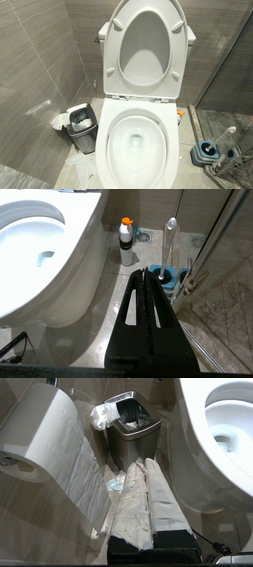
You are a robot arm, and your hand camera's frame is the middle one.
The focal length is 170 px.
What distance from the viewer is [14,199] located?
1.759 feet

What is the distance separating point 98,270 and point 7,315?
51.8 centimetres

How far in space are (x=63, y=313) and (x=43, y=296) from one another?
280 mm

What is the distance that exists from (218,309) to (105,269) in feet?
1.869

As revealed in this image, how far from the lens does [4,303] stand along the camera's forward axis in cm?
35.0

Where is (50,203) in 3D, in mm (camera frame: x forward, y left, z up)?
(525, 239, 251)

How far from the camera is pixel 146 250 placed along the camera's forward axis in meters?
0.952

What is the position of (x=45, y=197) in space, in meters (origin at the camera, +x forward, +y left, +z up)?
(0.538, 0.261, 0.278)

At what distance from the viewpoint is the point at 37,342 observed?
71.8cm

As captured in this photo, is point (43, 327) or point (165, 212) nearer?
point (43, 327)

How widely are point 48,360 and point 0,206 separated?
58.3 centimetres

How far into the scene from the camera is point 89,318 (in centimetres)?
75.8

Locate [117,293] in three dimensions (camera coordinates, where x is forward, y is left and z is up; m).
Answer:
(0.818, 0.047, -0.050)

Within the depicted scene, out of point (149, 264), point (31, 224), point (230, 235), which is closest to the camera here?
point (230, 235)

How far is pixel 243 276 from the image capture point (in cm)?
83.7

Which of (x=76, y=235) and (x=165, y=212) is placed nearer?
(x=76, y=235)

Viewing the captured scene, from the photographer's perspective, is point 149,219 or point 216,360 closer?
point 216,360

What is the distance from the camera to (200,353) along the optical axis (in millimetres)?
637

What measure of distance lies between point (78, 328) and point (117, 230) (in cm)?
62.4

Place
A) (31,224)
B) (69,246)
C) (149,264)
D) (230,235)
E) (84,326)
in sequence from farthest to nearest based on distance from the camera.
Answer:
(149,264) → (84,326) → (31,224) → (69,246) → (230,235)

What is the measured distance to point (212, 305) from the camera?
0.748 meters

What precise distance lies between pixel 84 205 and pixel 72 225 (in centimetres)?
8.7

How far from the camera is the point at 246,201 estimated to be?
25.7 centimetres
